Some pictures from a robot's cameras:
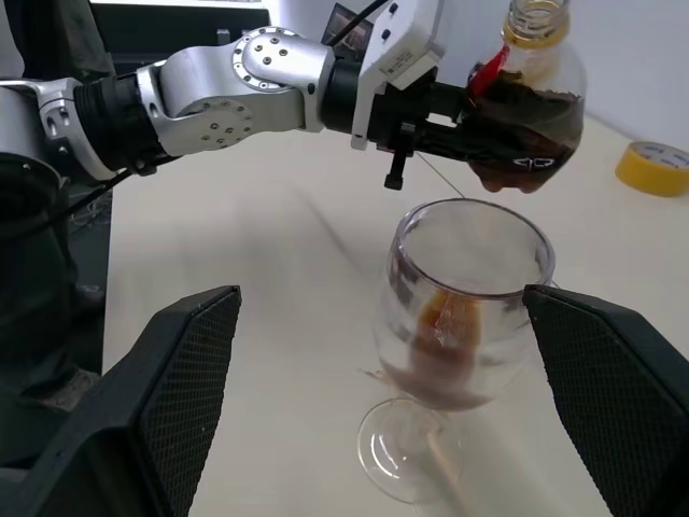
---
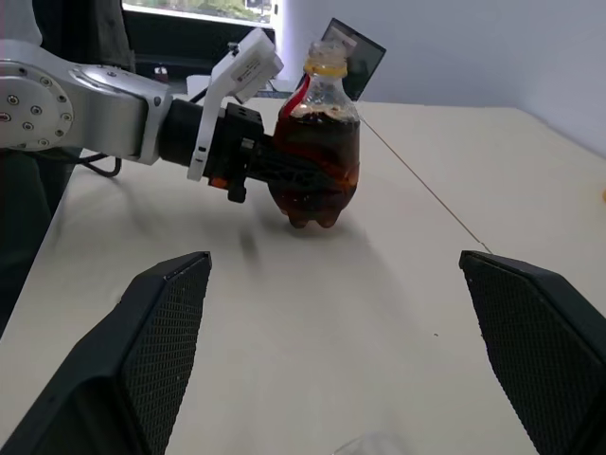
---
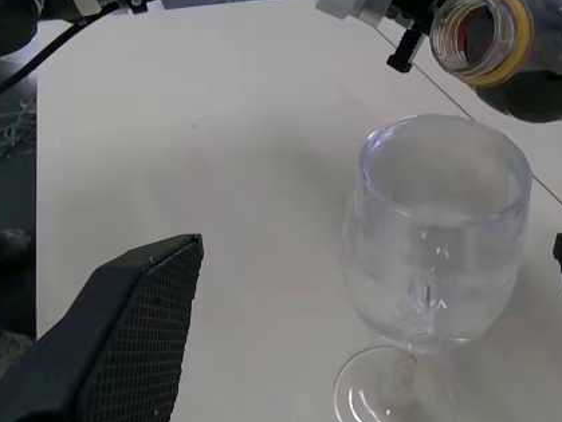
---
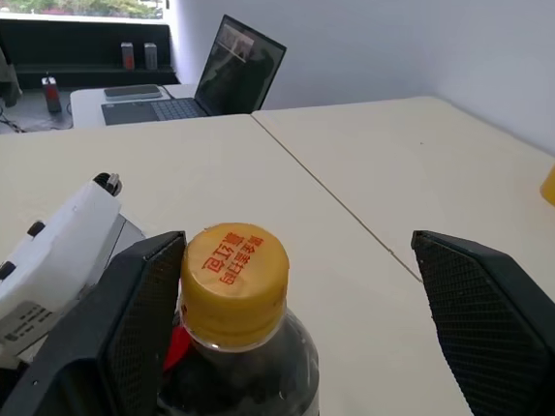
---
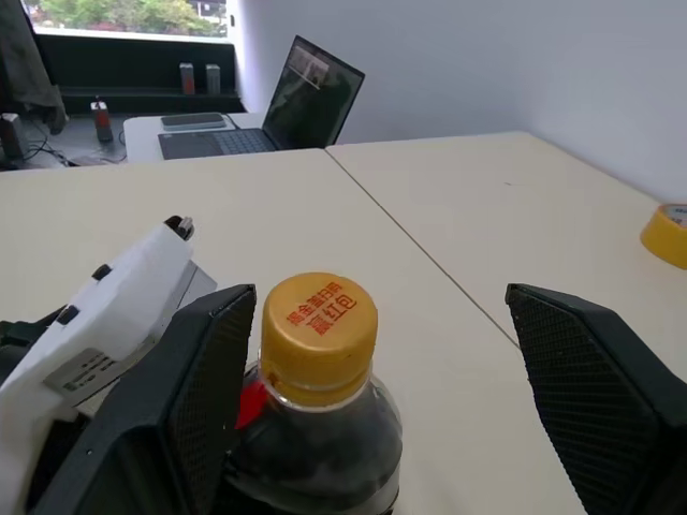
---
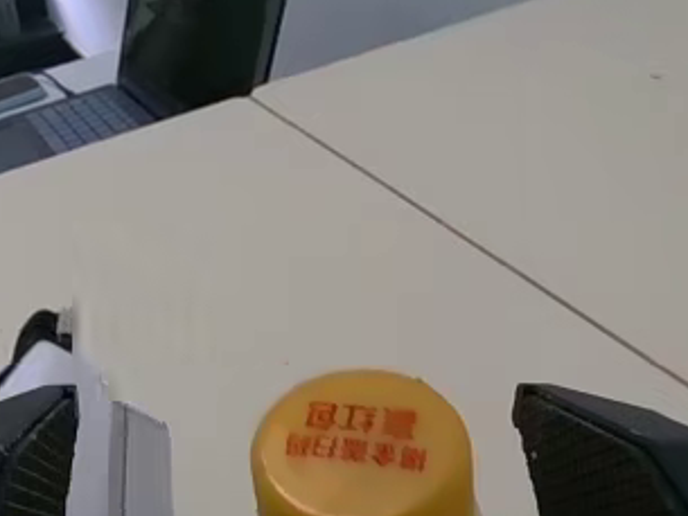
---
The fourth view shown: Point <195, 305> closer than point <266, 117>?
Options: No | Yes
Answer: Yes
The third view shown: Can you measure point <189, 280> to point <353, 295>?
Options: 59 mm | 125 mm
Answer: 125 mm
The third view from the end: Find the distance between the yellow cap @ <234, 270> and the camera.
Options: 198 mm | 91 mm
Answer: 91 mm
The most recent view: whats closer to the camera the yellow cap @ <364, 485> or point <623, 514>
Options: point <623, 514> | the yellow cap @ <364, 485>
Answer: point <623, 514>
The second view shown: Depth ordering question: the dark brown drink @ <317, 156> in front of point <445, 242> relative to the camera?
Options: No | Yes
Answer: Yes
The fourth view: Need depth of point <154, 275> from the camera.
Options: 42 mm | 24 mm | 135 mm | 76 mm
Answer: 76 mm
